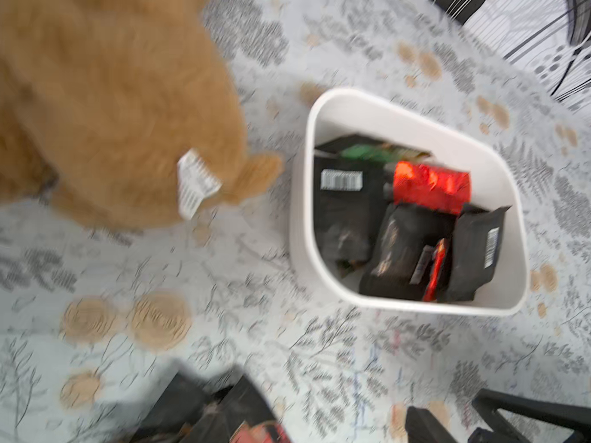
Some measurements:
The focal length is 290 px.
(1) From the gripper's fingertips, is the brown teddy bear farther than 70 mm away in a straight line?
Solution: yes
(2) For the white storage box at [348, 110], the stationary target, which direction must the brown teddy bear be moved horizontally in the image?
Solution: right
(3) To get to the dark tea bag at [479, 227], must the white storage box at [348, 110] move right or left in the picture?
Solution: right
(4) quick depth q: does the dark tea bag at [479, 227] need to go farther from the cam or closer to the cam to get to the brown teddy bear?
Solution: closer
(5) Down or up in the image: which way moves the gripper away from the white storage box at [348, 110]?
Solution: down
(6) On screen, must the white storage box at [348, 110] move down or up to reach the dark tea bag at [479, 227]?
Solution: down
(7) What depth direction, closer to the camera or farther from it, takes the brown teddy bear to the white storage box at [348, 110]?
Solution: farther
